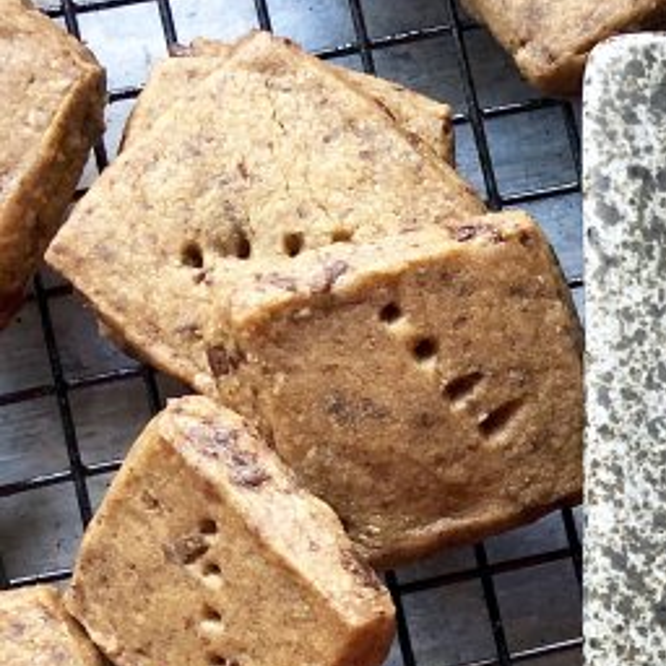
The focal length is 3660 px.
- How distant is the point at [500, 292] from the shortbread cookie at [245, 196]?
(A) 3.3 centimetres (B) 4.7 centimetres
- B
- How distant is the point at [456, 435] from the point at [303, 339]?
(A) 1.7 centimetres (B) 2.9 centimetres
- B
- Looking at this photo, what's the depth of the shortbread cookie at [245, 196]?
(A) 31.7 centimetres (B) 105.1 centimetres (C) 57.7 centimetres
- C
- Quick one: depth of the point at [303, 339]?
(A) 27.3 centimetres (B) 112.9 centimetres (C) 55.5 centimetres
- C
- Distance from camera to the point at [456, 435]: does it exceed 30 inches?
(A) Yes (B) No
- B
